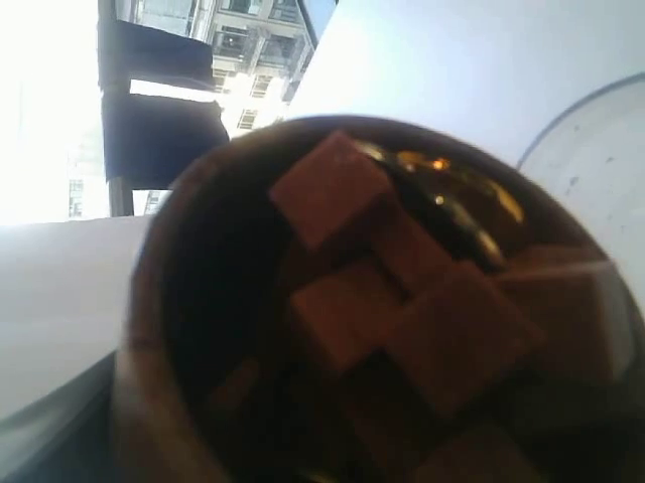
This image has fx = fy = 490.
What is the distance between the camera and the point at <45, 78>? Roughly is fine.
Depth: 254 centimeters.

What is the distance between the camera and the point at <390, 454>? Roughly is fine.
Depth: 7 centimeters.

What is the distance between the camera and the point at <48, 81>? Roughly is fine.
Depth: 255 centimeters.

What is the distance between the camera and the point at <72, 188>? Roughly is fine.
Depth: 272 centimeters.

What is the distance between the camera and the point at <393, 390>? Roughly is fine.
Depth: 7 centimeters.

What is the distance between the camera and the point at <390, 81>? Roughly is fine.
Depth: 45 centimeters.

